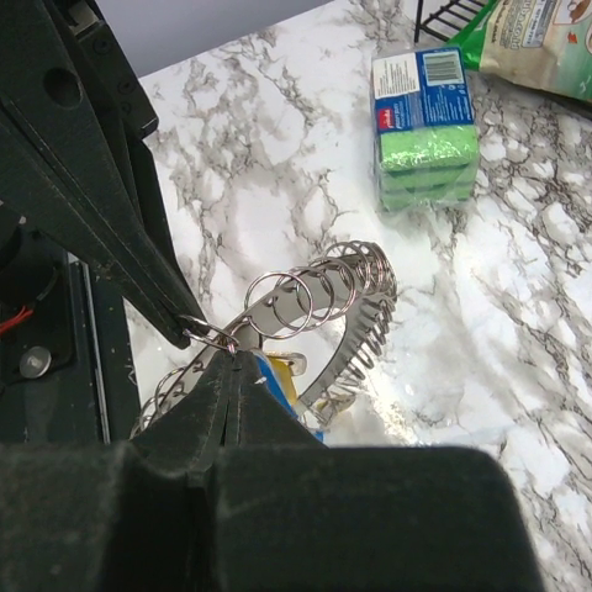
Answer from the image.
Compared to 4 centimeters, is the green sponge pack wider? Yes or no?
Yes.
